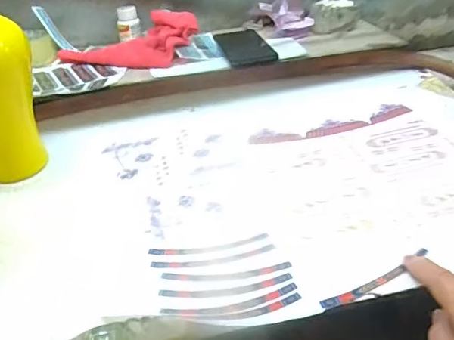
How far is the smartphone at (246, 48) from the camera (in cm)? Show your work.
Opposite edges: (213, 35), (278, 58)
Real size across the view ≈ 11.5 cm
Size in pixels = sqrt((278 - 213)^2 + (58 - 35)^2) = 69 px
Focal length ≈ 470 px
Distance from the camera = focal length * real size / size in pixels = 470 * 11.5 / 69 = 78.3 cm
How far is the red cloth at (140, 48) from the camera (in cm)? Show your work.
Opposite edges: (58, 57), (198, 25)
Real size across the view ≈ 23.5 cm
Size in pixels = sqrt((198 - 58)^2 + (57 - 25)^2) = 144 px
Distance from the camera = focal length * real size / size in pixels = 470 * 23.5 / 144 = 76.7 cm
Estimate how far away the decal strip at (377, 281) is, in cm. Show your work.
Opposite edges: (322, 307), (428, 251)
Real size across the view ≈ 9.7 cm
Size in pixels = sqrt((428 - 322)^2 + (307 - 251)^2) = 120 px
Distance from the camera = focal length * real size / size in pixels = 470 * 9.7 / 120 = 38.0 cm
